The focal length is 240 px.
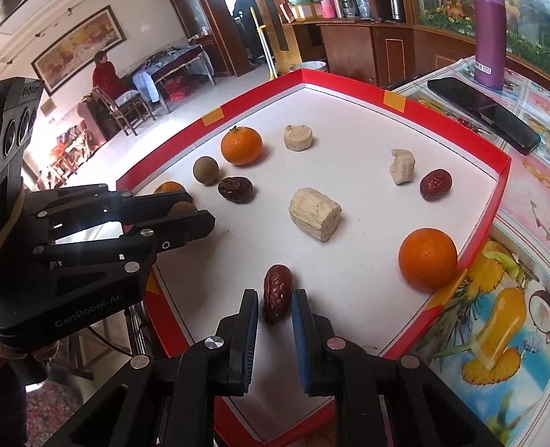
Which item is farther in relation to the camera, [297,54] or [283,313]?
[297,54]

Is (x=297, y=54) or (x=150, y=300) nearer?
(x=150, y=300)

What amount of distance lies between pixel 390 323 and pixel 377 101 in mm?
209

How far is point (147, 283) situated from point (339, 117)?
0.224 meters

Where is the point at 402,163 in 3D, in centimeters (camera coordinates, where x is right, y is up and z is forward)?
(8.7, 4.2, 14.8)

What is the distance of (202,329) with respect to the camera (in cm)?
13.2

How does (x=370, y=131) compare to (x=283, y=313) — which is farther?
(x=370, y=131)

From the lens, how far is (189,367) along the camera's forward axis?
0.204 feet

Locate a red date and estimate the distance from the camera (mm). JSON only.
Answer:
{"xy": [277, 298], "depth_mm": 120}

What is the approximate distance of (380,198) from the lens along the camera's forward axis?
15.7 cm

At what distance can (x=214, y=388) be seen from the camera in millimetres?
62

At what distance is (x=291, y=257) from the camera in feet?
0.482

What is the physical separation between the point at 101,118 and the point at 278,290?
433.3cm

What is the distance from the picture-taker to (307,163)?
0.191 metres

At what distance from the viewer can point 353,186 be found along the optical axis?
0.168 metres

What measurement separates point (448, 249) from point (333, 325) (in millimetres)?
71

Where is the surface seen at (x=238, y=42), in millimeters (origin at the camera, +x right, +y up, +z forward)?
(-518, 2672, 2829)

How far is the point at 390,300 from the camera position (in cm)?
11.7
